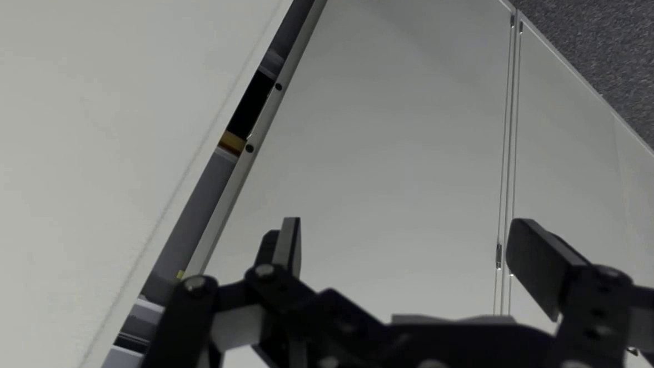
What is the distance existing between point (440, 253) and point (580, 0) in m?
1.141

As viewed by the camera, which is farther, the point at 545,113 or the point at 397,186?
the point at 545,113

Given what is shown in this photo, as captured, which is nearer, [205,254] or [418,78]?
[205,254]

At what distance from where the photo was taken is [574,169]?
4.191 ft

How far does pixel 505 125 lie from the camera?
111.2 centimetres

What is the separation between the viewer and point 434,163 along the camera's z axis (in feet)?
2.910

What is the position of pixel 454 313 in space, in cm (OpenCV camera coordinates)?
(26.4, 26.8, 78.8)

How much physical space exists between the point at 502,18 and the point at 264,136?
1.097 meters

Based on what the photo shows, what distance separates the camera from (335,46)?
829mm

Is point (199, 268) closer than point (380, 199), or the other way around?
point (199, 268)

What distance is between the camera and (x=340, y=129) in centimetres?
76.8

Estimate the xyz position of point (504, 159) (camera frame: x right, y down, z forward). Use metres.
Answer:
(0.490, -0.068, 1.050)

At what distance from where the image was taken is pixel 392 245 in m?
0.752

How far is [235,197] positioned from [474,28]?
0.991 meters

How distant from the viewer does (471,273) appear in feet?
2.768

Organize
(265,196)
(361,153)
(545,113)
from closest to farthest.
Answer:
(265,196) < (361,153) < (545,113)

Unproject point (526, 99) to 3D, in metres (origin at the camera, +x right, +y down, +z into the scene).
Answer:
(0.652, -0.277, 1.243)

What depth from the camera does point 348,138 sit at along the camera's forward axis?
0.771m

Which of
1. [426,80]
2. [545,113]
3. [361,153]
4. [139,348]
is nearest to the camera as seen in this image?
[139,348]

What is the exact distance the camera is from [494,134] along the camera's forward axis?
1.061 metres

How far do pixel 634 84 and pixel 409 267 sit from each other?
1450mm

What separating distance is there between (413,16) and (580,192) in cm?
80.2

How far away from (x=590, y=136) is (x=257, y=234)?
56.04 inches
